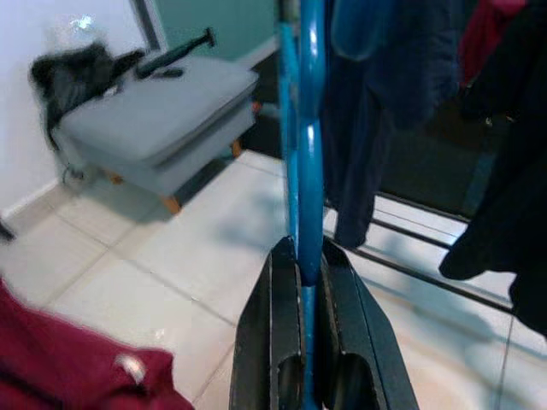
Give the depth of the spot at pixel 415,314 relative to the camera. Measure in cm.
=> Approximately 80.2 cm.
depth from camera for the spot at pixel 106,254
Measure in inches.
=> Estimated at 41.9 in.
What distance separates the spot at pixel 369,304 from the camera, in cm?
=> Somewhere near 7.6 cm.
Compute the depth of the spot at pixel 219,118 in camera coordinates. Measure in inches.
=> Around 46.9 in.
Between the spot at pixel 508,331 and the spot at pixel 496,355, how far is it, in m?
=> roughly 0.067 m
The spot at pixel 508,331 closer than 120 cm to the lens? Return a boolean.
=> True
